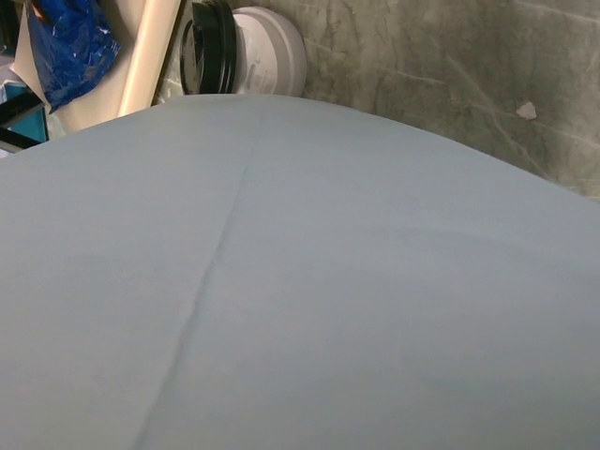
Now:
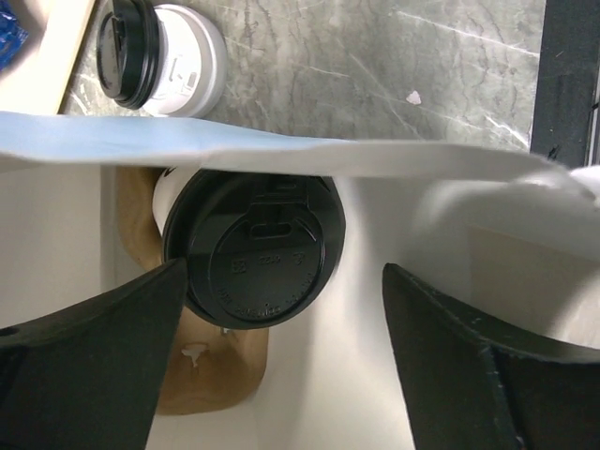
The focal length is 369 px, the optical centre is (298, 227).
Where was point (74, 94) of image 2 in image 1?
[162, 98]
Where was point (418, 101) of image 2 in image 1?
[533, 115]
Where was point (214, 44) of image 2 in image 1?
[292, 47]
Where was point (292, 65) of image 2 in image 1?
[378, 69]
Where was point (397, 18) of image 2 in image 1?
[513, 9]
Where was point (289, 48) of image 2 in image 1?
[374, 49]
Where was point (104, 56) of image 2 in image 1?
[186, 63]
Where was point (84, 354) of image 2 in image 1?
on the gripper
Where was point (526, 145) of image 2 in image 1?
out of view
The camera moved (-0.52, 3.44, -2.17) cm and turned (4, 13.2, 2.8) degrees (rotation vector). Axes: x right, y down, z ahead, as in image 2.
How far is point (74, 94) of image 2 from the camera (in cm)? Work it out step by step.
Match in image 1: (162, 98)
Lens distortion: small
Corrected for the turn = (162, 98) rotated by (-4, -13.2, -2.8) degrees = (53, 122)
Shift in y = 122 - 94 = 28 px
Pixels from centre = 122 - 227 = -105 px
Depth = (focal length × move down - pixels from centre × move ahead) / shift = (369 × 3.44 - (-105) × (-2.17)) / 28 = (1269.36 - 227.85) / 28 = 1041.51 / 28 = 37.2 cm
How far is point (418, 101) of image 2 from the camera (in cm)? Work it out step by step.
Match in image 1: (533, 115)
Lens distortion: small
Corrected for the turn = (533, 115) rotated by (-4, -13.2, -2.8) degrees = (420, 145)
Shift in y = 145 - 101 = 44 px
Pixels from centre = 145 - 227 = -82 px
Depth = (focal length × move down - pixels from centre × move ahead) / shift = (369 × 3.44 - (-82) × (-2.17)) / 44 = (1269.36 - 177.94) / 44 = 1091.42 / 44 = 24.8 cm
